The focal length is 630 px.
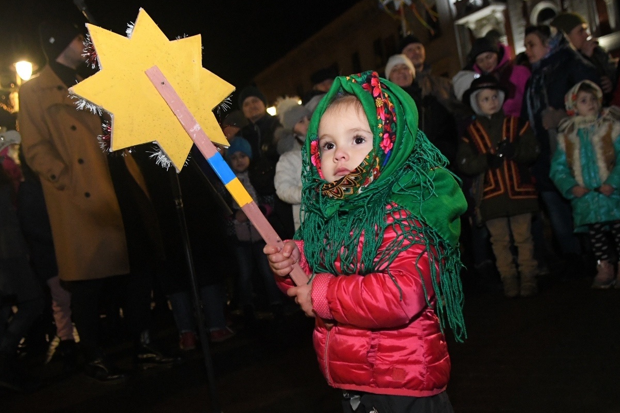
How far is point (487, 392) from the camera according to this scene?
136 inches

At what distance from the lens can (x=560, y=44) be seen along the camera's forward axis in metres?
6.21

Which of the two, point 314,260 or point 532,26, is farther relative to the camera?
point 532,26

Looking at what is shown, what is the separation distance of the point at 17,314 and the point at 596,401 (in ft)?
15.2

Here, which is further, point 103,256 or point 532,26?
point 532,26

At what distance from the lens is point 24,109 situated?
4623 millimetres

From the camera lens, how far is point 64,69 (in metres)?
4.72

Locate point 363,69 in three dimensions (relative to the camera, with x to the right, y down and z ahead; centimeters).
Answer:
(345, -890, 4143)

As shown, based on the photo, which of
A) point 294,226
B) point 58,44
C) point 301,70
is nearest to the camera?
point 58,44

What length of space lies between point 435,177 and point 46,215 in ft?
15.7

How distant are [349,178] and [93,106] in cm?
80

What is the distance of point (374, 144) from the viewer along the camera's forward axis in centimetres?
196

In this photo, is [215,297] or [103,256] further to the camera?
[215,297]

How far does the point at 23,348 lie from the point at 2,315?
182cm

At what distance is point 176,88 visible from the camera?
6.39ft

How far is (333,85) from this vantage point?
2112 millimetres

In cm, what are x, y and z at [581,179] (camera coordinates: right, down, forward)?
(234, -23, 554)

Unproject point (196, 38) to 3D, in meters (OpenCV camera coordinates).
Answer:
(-0.36, -0.54, 2.04)

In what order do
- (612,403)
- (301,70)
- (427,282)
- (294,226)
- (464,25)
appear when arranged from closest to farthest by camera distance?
1. (427,282)
2. (612,403)
3. (294,226)
4. (464,25)
5. (301,70)

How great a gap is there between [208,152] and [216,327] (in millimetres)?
4449

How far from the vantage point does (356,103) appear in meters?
2.03

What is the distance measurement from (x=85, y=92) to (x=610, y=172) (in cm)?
481

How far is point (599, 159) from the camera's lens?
5467 mm
